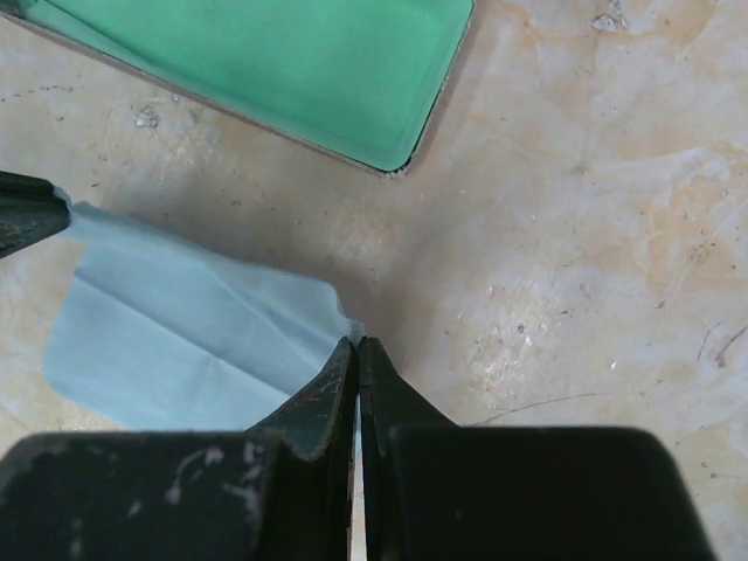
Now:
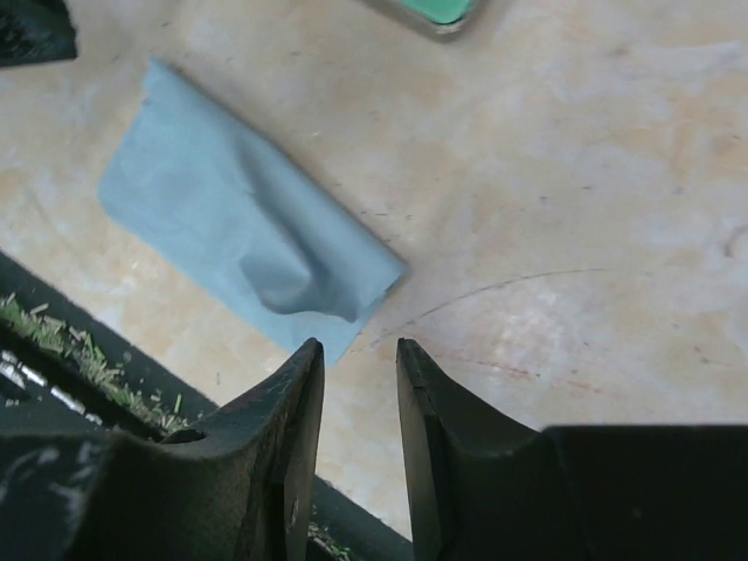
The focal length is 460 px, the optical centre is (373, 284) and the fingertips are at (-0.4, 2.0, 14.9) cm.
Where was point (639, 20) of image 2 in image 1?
[597, 134]
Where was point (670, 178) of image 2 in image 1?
[650, 292]
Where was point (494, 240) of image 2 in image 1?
[474, 375]
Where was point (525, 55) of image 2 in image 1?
[480, 182]
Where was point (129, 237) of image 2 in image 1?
[86, 411]
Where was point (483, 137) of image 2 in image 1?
[448, 270]
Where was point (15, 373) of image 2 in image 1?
out of view
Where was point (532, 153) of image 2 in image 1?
[502, 281]
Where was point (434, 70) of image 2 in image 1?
[388, 206]
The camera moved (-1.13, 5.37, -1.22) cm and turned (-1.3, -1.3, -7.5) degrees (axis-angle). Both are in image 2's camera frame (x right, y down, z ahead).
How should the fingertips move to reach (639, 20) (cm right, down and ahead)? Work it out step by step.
Match in image 1: (597, 134)
Lens distortion: small
Without the rotation = (597, 134) rotated by (1.3, 1.3, 7.5) degrees = (630, 152)
Shift in y = 152 − 20 = 132 px
Pixels from centre = 152 − 284 = -132 px
Depth = (focal length × move down − pixels from centre × move ahead) ÷ shift = (460 × 5.37 − (-132) × (-1.22)) ÷ 132 = (2470.2 − 161.04) ÷ 132 = 2309.16 ÷ 132 = 17.5 cm
Right of the camera ≈ 10.3 cm
Down from the camera ≈ -10.2 cm
Offset = (right, down, depth) − fingertips = (10.3, -10.2, 17.5) − (-0.4, 2.0, 14.9) = (10.7, -12.2, 2.6) cm
If I closed now, would that point be between the fingertips? no
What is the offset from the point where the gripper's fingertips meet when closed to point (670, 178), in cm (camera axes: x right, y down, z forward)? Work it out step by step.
Match in image 1: (650, 292)
Lens distortion: small
Without the rotation = (650, 292) rotated by (1.3, 1.3, 7.5) degrees = (661, 319)
Shift in y = 319 − 178 = 141 px
Pixels from centre = 319 − 284 = 35 px
Depth = (focal length × move down − pixels from centre × move ahead) ÷ shift = (460 × 5.37 − 35 × (-1.22)) ÷ 141 = (2470.2 − (-42.7)) ÷ 141 = 2512.9 ÷ 141 = 17.8 cm
Right of the camera = (x − centre x) × depth ÷ focal length = (670 − 373) × 17.8 ÷ 460 = 11.5 cm
Down from the camera = (y − centre y) × depth ÷ focal length = (178 − 284) × 17.8 ÷ 460 = -4.1 cm
Offset = (right, down, depth) − fingertips = (11.5, -4.1, 17.8) − (-0.4, 2.0, 14.9) = (11.9, -6.1, 2.9) cm
If I closed now, would that point be between the fingertips? no
